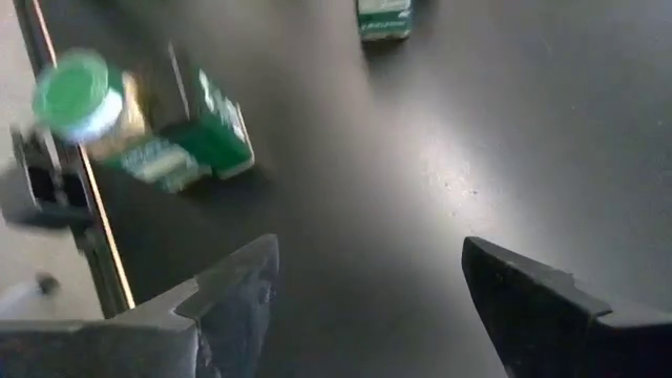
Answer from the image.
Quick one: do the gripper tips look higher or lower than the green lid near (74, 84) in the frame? Lower.
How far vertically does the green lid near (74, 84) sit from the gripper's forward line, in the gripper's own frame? Up 4.7 cm.
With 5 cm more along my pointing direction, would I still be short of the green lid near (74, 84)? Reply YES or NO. YES.
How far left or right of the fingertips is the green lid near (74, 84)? Left 15.9 cm.
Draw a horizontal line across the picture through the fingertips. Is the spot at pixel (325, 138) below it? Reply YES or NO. NO.
